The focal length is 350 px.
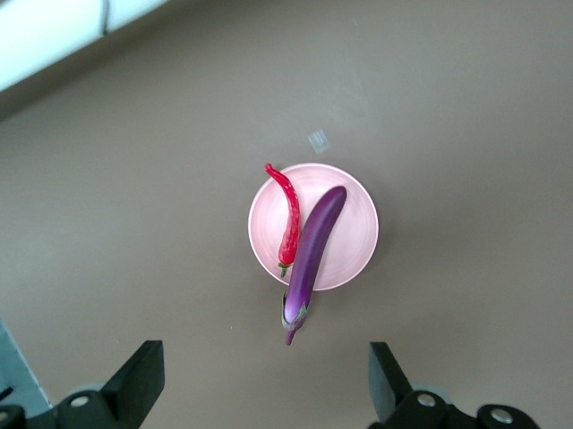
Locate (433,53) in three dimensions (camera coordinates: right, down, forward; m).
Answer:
(0.203, -0.233, 0.484)

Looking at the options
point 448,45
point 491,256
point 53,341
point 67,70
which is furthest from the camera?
point 53,341

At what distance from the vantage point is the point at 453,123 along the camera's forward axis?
1.631ft

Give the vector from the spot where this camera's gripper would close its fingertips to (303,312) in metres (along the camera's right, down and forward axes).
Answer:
(0.030, 0.076, 0.344)

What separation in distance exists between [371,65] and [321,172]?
0.17 m

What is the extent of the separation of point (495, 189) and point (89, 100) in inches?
25.50

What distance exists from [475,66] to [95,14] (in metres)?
0.55

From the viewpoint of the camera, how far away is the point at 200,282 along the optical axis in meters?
0.59

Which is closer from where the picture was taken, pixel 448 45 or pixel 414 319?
pixel 448 45

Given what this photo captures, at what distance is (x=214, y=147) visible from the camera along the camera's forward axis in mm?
548

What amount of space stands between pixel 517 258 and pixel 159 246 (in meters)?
0.57

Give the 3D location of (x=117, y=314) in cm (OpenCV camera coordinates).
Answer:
(-31.1, 17.4, 62.6)

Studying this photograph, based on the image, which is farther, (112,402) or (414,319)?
(414,319)

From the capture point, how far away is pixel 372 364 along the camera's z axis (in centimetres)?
14.4

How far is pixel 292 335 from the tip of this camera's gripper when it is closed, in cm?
37.2

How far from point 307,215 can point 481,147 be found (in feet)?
0.89

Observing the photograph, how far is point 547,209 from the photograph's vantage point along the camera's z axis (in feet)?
1.64

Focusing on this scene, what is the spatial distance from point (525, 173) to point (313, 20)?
0.38m

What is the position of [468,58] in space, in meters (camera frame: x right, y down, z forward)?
(0.250, -0.223, 0.479)

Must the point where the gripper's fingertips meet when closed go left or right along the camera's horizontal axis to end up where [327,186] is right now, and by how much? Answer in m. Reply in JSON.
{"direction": "right", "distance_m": 0.068}

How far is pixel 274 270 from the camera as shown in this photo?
21.75 inches

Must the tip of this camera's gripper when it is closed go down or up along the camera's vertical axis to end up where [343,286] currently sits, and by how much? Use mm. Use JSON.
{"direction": "down", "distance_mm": 48}

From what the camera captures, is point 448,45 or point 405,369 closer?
point 448,45

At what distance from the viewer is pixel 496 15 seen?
46.6 cm

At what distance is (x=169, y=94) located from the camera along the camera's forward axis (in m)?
0.54

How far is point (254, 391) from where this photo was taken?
61.7 cm

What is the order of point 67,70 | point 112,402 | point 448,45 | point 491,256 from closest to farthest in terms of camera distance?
1. point 112,402
2. point 448,45
3. point 491,256
4. point 67,70
